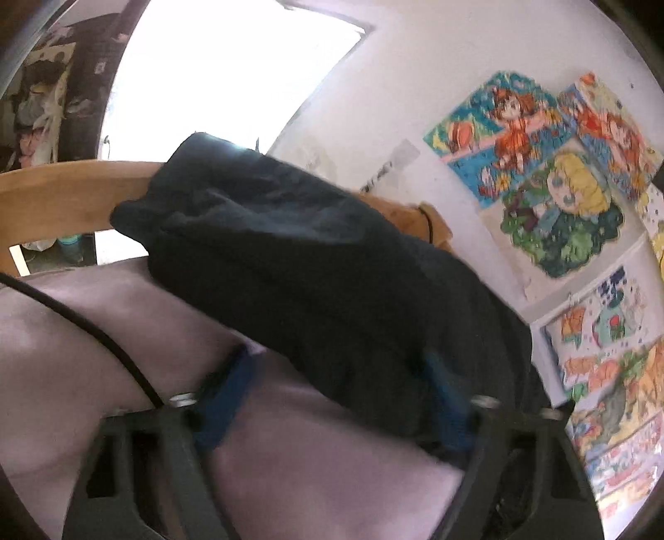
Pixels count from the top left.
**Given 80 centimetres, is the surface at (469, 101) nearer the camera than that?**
yes

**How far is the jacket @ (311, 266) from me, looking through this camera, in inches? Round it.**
4 inches

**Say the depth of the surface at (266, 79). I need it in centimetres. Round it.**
83 centimetres

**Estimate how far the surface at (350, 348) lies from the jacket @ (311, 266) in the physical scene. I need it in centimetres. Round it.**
4 centimetres

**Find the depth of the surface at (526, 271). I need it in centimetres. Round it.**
45 centimetres

